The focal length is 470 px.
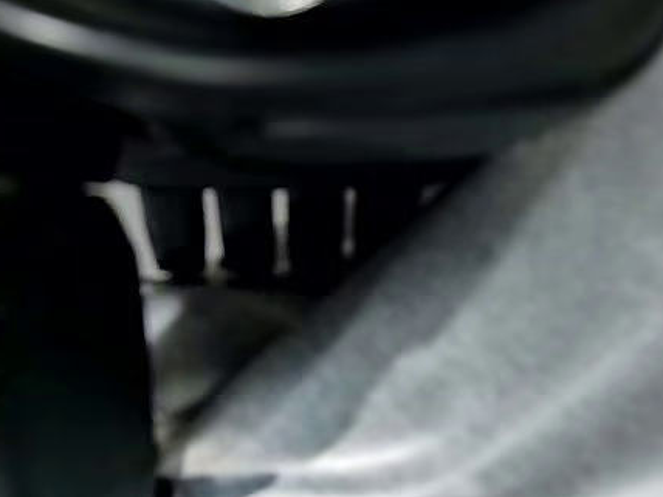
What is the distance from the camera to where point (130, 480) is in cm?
7.0

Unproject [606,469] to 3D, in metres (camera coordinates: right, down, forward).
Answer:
(0.060, 0.049, 0.102)

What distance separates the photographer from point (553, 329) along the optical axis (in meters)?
0.094

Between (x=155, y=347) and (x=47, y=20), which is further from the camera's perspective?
(x=155, y=347)

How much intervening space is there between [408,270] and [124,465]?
6.2 centimetres

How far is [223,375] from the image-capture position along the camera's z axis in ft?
0.337

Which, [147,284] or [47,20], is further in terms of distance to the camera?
[147,284]

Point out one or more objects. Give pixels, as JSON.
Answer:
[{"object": "cloth", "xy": [550, 364]}]

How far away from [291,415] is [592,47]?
0.084 metres

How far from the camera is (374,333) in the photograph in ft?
0.309

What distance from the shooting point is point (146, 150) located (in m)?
0.071

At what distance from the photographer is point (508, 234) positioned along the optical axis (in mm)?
90

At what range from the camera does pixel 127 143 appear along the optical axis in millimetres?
68

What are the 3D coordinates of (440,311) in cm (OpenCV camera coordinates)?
(2.1, 1.3, 9.2)

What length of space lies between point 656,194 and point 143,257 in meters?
0.106

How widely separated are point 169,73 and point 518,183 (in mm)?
62

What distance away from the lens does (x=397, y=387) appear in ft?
0.306
